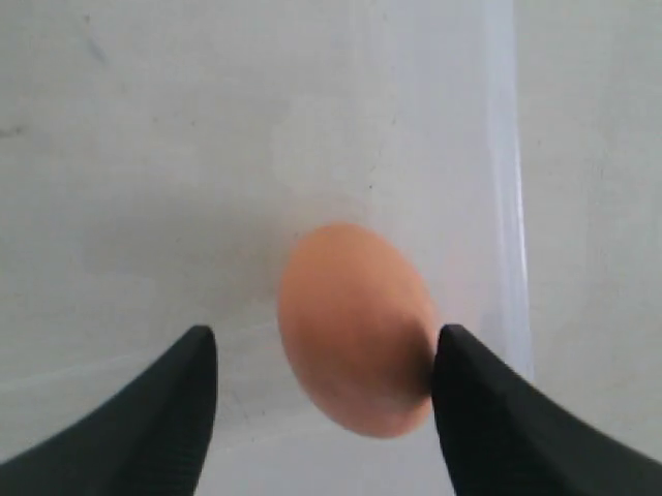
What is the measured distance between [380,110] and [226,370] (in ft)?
0.314

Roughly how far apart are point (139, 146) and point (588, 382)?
17.2cm

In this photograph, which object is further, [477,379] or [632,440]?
[632,440]

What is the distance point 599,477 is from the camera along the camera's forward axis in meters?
0.062

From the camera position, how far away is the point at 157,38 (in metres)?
0.141

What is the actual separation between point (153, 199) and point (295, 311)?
0.187 ft

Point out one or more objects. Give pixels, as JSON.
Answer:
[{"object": "clear box", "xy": [206, 155]}]

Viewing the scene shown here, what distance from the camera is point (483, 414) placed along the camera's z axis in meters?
0.085

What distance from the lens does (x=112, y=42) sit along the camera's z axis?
0.459ft

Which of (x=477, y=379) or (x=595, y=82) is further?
(x=595, y=82)

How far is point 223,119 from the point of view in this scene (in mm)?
149

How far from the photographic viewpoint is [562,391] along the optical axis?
185mm

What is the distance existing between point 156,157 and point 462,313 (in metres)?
0.110

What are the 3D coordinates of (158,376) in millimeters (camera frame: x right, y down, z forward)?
(-30, 27, 91)

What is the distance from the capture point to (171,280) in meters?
0.157

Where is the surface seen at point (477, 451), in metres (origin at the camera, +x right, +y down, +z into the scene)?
(0.025, 0.039, 0.089)

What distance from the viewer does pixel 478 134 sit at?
6.31 inches

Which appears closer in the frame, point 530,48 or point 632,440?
point 530,48
